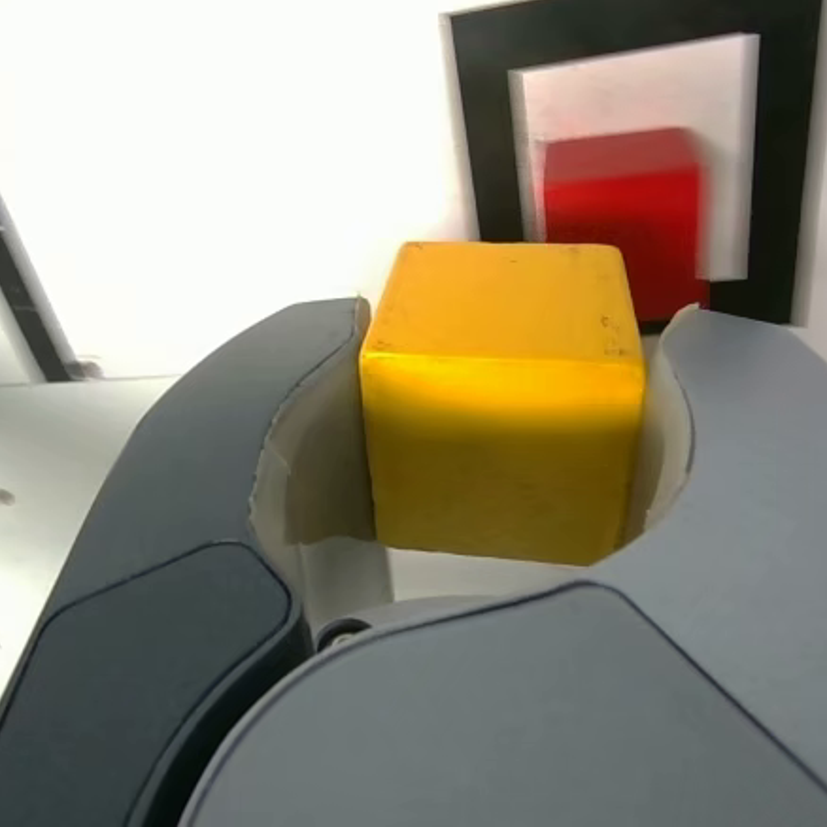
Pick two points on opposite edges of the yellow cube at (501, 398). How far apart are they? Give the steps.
Physical size ≈ 5.2 cm
Opposite edges: (496, 556), (507, 245)
Apparent size = √((507 - 496)² + (556 - 245)²) = 311 px
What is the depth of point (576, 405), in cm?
9.9
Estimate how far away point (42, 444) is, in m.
0.330
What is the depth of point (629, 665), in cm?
5.6
